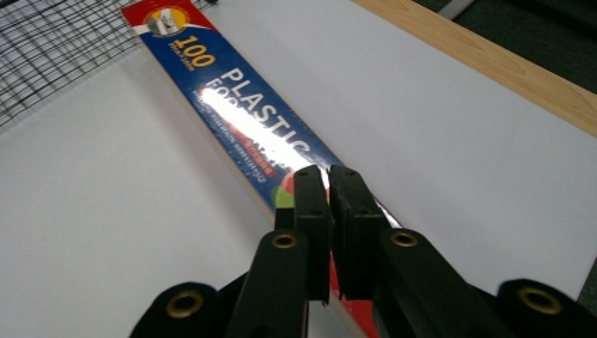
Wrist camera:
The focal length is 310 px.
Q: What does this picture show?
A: A black gripper reaches over a long, printed box of plastic food wrap lying on a white surface, with black wire mesh in one corner and a wooden edge along the other side.
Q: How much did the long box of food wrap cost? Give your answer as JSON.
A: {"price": null, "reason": "The photo doesn't show what it cost, so I can't tell."}
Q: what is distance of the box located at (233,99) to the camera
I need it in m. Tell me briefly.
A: Roughly 0.205 metres from the viewpoint.
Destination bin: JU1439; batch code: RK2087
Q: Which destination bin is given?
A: The destination bin is JU1439.
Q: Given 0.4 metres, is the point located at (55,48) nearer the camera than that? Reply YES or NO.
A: YES
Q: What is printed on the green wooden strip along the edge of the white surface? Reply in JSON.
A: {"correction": "The wooden strip is light brown, not green, and no printing can be seen on it."}
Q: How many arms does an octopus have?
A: An octopus has eight arms.
